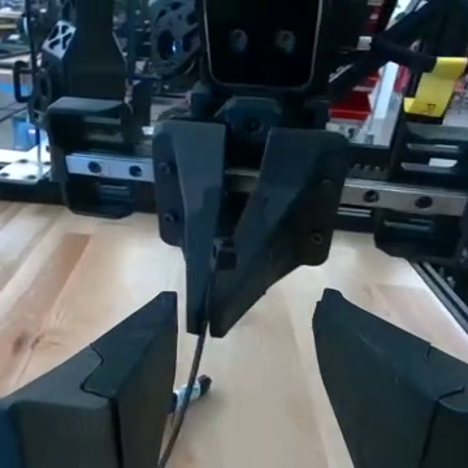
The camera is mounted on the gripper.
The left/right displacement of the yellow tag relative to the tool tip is 7.7 centimeters right.
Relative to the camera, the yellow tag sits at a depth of 16.4 centimeters.
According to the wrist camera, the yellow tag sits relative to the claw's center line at 4.8 centimeters up.
